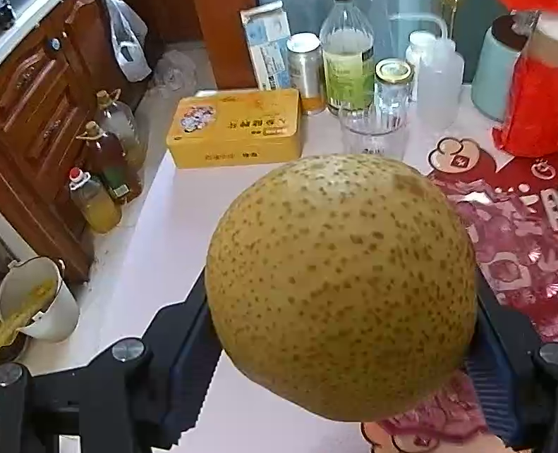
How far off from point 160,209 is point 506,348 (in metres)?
0.541

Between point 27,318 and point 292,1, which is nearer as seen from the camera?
point 292,1

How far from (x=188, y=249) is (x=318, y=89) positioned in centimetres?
29.5

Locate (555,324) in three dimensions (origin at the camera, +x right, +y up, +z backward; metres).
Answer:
(0.289, -0.117, -0.390)

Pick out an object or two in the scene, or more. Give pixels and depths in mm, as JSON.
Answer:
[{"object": "yellow tin", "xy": [235, 127], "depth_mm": 577}, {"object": "round speckled yellow pear", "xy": [341, 286], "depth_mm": 73}]

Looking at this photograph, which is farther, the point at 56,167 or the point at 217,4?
the point at 56,167

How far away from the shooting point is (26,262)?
1.280 m

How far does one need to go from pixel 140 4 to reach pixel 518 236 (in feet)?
6.460

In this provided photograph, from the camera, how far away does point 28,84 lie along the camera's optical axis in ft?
3.861

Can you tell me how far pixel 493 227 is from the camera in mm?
475

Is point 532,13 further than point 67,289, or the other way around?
point 67,289

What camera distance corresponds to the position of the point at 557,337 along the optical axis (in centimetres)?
38.1

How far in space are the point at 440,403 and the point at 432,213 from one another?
362mm

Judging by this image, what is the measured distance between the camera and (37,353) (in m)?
1.264

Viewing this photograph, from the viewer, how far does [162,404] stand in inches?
2.89

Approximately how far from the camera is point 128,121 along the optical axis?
1580 millimetres

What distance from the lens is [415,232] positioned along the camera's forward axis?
76 millimetres

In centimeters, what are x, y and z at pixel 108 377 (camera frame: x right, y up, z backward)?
(-3.2, -2.9, -7.4)
